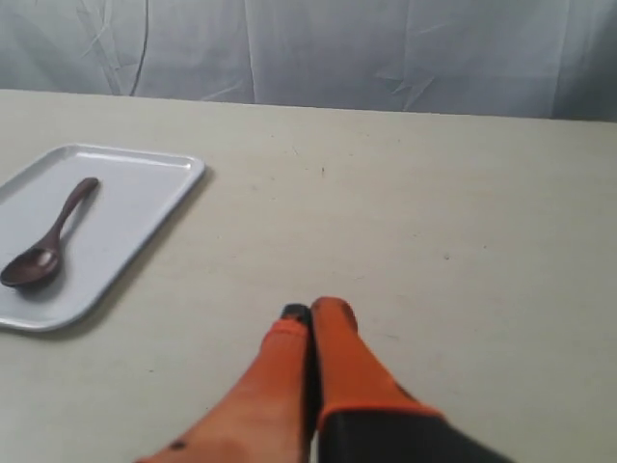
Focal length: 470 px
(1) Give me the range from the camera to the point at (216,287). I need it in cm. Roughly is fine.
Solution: Around 38 centimeters.
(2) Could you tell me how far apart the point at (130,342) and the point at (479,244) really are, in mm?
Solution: About 292 millimeters.
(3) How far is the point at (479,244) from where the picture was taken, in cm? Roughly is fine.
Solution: Roughly 42 centimeters.
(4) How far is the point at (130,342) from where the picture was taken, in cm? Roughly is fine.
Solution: 34 centimeters or so.
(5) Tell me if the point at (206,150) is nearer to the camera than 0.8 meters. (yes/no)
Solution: yes
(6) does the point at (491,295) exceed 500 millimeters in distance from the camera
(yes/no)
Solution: no
